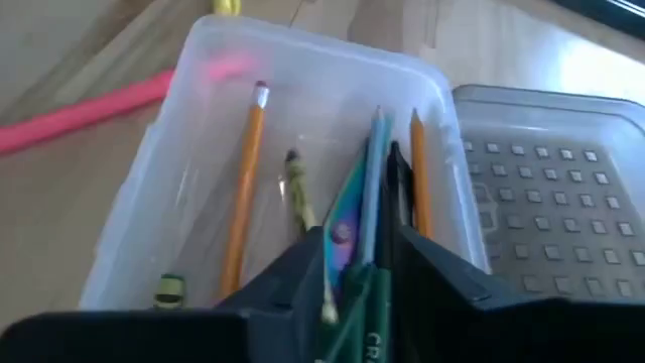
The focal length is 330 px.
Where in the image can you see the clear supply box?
(161, 218)

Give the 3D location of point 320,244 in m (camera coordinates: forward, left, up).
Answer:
(0.090, 0.002, -0.017)

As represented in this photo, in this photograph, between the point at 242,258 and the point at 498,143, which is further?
the point at 498,143

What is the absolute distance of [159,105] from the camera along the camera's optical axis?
169 millimetres

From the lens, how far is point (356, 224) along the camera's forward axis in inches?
5.49

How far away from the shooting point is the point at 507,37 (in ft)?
0.98

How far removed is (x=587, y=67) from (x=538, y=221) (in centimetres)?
21.8

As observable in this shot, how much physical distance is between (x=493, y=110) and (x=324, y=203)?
134 millimetres

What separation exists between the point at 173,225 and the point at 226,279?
0.116 ft

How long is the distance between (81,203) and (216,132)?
6.7 cm

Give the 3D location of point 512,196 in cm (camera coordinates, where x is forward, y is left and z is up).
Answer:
(19.5, -11.1, -0.8)

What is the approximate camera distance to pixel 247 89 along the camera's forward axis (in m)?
0.19

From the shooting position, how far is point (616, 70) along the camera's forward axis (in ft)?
1.06

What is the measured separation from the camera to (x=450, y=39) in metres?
0.27

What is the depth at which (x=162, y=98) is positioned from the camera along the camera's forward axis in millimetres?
167

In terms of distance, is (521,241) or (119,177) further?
(521,241)

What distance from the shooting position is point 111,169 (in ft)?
0.48

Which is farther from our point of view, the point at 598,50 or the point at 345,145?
the point at 598,50
